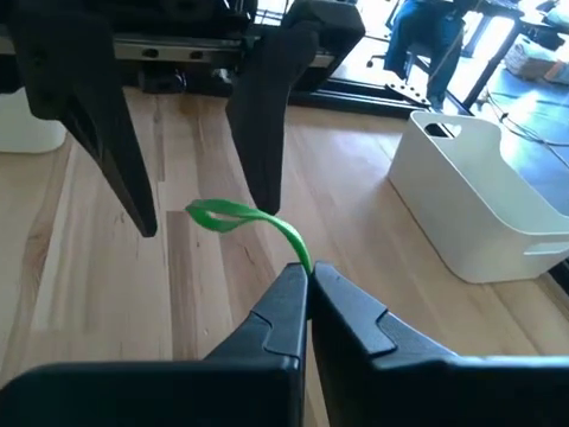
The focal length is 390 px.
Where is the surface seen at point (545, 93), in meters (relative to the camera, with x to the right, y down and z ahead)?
(2.785, -1.283, 4.124)

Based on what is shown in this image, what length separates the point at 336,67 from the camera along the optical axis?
0.683 ft

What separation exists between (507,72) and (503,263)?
4.818m

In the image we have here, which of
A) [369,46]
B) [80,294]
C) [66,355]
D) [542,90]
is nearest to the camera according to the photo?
[66,355]

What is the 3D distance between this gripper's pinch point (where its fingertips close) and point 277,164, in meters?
0.064

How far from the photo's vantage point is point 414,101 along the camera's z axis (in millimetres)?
645

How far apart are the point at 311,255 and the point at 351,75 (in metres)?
0.414

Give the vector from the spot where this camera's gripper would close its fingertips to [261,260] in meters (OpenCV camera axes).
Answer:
(-0.028, 0.022, 0.223)

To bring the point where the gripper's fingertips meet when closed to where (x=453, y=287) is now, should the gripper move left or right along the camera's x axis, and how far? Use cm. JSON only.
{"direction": "right", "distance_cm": 15.5}

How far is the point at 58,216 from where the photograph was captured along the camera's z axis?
0.307 meters

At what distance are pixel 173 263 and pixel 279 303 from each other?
0.801ft

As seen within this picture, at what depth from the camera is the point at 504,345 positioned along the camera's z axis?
0.337 meters

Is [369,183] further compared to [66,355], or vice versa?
[369,183]

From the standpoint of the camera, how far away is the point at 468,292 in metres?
0.373

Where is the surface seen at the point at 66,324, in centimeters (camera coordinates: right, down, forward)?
(-14.3, 7.3, 24.7)

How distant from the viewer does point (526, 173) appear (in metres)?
2.637

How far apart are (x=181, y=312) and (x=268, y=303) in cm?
21.8

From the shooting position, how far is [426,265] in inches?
15.17

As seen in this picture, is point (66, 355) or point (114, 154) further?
point (66, 355)

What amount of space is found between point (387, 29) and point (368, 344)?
3.475 m

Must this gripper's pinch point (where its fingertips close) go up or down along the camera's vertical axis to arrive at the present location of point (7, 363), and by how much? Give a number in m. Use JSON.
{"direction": "down", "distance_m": 0.070}

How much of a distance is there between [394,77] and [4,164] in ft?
2.024

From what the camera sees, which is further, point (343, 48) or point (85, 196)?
point (85, 196)

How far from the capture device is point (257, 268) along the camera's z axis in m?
0.325

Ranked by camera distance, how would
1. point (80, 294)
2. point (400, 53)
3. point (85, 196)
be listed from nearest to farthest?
point (80, 294), point (85, 196), point (400, 53)

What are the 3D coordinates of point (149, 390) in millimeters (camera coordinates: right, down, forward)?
(-12, 16, 34)

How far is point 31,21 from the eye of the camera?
0.117 meters
